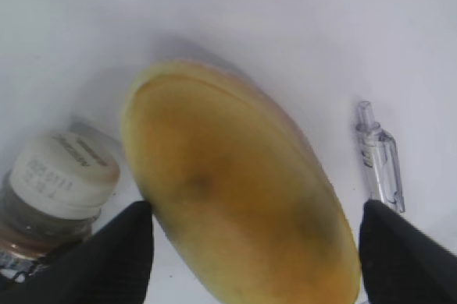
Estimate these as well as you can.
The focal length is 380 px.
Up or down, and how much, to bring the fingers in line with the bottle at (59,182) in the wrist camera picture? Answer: 0.5 inches up
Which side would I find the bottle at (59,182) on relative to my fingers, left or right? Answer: left
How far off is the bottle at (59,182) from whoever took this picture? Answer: 4.7 inches
